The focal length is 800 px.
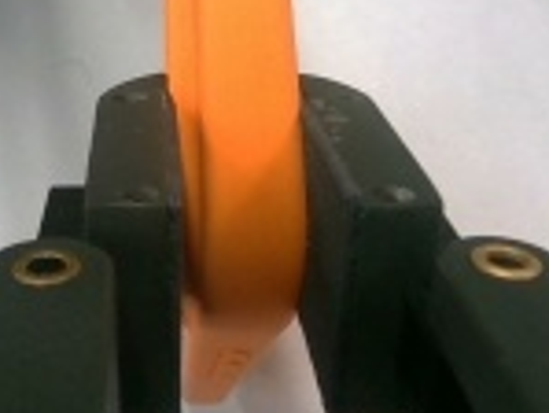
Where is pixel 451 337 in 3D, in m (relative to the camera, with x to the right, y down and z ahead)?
(0.015, 0.011, 0.072)

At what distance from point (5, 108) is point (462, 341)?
274 millimetres

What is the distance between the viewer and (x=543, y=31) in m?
0.26

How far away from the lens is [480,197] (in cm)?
24.5

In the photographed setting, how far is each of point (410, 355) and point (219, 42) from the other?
3.7 centimetres

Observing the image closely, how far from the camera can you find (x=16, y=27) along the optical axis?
329 mm

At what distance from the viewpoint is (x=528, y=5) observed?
0.27 metres

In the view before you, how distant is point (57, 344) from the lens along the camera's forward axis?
0.06 m

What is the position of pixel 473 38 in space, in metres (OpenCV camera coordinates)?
(0.063, -0.055, 0.268)

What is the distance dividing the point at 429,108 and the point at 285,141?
0.613ft

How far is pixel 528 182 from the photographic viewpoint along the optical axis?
0.24 m

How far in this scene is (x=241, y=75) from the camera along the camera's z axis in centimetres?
8.2

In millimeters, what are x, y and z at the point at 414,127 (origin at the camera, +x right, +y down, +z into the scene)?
(43, -25, 259)

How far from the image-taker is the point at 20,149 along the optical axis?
29.9 centimetres

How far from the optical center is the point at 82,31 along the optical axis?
31.7 cm
